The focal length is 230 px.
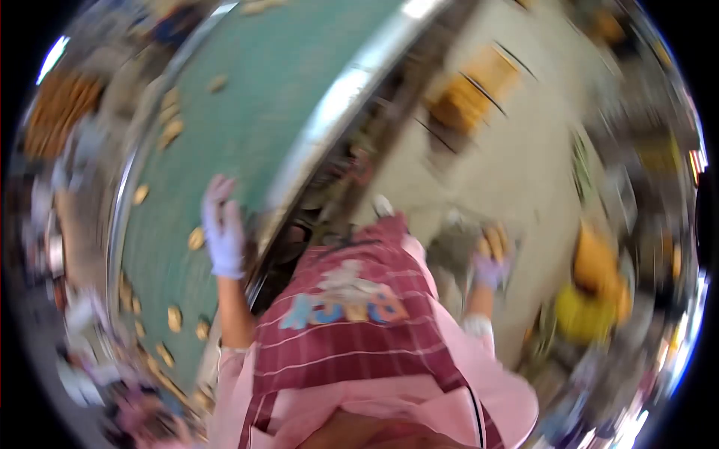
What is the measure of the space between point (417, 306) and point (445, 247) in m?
0.94

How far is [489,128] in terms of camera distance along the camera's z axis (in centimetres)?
137.9

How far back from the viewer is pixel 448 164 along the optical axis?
1.38 m

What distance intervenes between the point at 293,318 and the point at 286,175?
28.4 centimetres

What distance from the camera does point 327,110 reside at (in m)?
0.40

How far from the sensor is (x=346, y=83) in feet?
1.26

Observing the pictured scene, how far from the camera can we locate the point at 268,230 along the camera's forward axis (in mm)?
408

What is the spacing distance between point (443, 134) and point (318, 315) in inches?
53.53

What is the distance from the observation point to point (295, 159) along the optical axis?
42.4 cm

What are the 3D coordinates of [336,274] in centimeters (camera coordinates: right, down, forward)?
(-3.5, 7.5, 34.1)

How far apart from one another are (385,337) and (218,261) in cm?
27.1

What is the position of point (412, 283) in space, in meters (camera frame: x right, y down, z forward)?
(0.065, 0.074, 0.278)

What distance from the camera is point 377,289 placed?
274 mm

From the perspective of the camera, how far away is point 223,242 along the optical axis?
304 millimetres

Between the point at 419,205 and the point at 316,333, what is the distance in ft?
4.20

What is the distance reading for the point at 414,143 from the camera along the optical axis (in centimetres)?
138.3

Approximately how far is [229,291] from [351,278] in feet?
0.66

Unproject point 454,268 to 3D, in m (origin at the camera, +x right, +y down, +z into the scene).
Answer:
(0.417, 0.196, 0.958)
